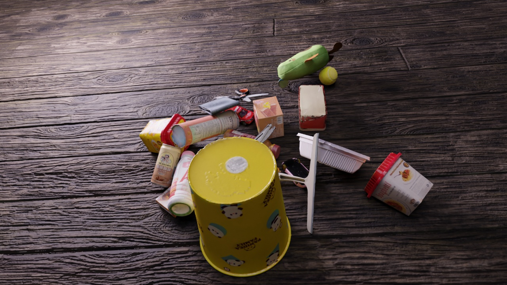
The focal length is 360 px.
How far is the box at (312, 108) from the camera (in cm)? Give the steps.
Edge pixels: (311, 85), (313, 130)
Actual size ≈ 14.9 cm
Size in pixels = √((313 − 311)² + (130 − 85)²) = 45 px
Depth = focal length × actual size ÷ size in pixels = 360 × 14.9 ÷ 45 = 119.2 cm
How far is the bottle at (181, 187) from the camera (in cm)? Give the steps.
Edge pixels: (184, 151), (183, 216)
Actual size ≈ 17.5 cm
Size in pixels = √((184 − 183)² + (216 − 151)²) = 65 px
Depth = focal length × actual size ÷ size in pixels = 360 × 17.5 ÷ 65 = 96.9 cm
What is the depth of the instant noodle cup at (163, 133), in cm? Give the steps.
Edge pixels: (142, 140), (185, 120)
Actual size ≈ 14.8 cm
Size in pixels = √((185 − 142)² + (140 − 120)²) = 47 px
Depth = focal length × actual size ÷ size in pixels = 360 × 14.8 ÷ 47 = 113.4 cm
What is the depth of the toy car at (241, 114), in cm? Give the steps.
Edge pixels: (227, 109), (253, 121)
Actual size ≈ 9.7 cm
Size in pixels = √((253 − 227)² + (121 − 109)²) = 29 px
Depth = focal length × actual size ÷ size in pixels = 360 × 9.7 ÷ 29 = 120.4 cm
